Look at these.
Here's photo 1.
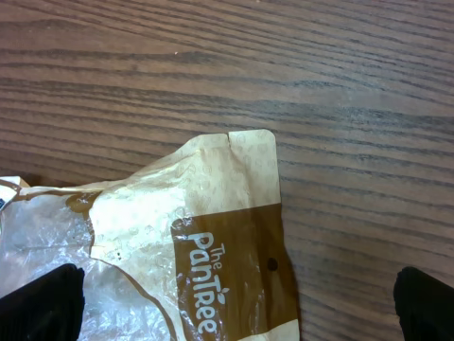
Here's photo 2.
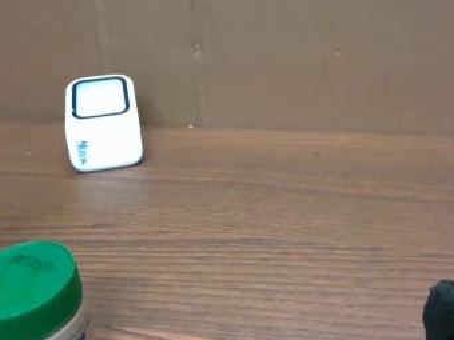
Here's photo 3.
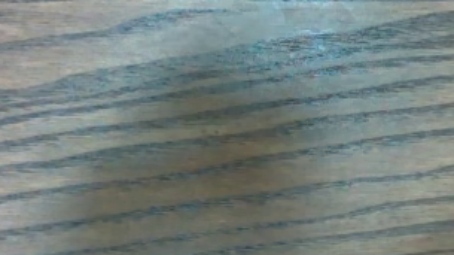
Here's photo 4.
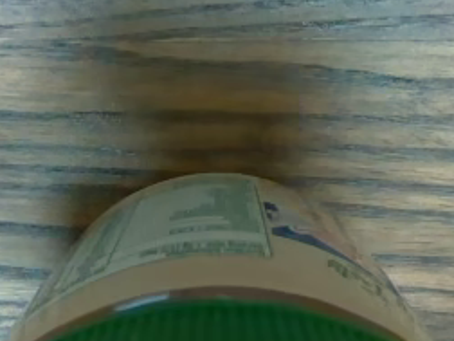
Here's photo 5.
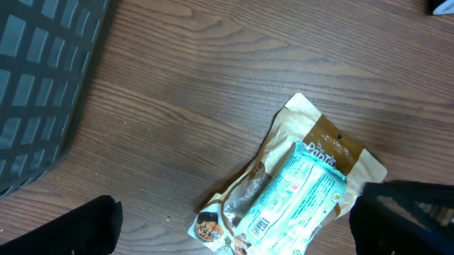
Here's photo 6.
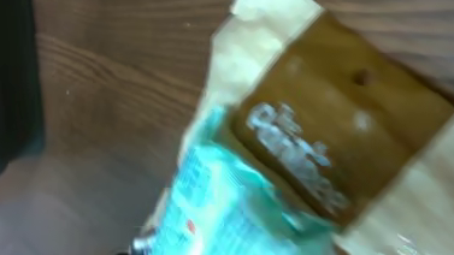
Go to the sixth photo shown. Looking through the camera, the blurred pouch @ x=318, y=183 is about 14.2 cm away.
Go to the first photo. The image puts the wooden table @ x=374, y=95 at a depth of 16.3 cm.
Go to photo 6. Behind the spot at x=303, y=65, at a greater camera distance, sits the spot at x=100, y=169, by 17.7 cm.
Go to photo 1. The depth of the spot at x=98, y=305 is 17.4 cm.
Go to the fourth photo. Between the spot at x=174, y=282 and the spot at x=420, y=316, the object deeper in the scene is the spot at x=420, y=316.
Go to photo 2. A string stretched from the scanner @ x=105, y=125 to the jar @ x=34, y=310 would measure 32.3 cm.
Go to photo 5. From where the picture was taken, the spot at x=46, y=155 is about 23.5 cm away.
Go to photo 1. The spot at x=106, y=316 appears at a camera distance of 17.4 cm.
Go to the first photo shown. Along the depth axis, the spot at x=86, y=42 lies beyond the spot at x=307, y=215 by 2.7 cm.
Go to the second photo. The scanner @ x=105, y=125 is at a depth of 52.8 cm.
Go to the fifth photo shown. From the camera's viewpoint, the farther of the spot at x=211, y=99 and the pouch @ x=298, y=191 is the spot at x=211, y=99.
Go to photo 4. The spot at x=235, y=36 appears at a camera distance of 11.1 cm.
